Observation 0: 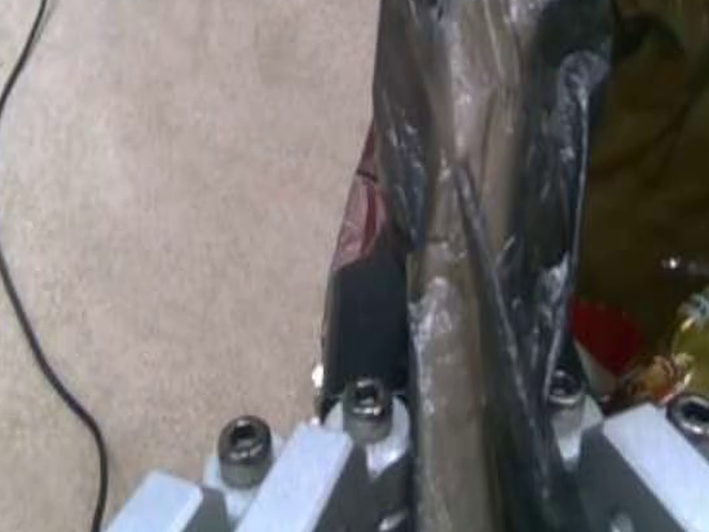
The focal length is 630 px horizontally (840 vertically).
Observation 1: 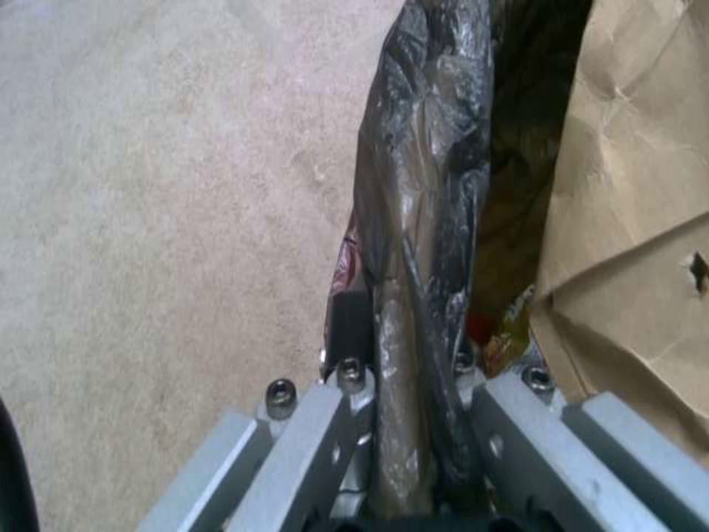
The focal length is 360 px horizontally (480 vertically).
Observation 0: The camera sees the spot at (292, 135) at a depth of 63.2 centimetres.
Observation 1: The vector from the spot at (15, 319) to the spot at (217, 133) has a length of 37.2 centimetres.
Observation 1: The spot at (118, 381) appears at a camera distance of 48.5 centimetres.
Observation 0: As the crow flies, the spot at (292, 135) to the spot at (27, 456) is 31.7 centimetres.
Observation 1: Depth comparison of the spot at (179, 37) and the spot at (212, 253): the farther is the spot at (179, 37).
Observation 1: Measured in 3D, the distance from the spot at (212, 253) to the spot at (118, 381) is 18.1 centimetres.
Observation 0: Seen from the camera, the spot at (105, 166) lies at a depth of 64.4 centimetres.
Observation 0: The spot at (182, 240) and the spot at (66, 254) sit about 11.4 centimetres from each other.
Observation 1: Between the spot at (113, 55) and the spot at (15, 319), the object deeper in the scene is the spot at (113, 55).
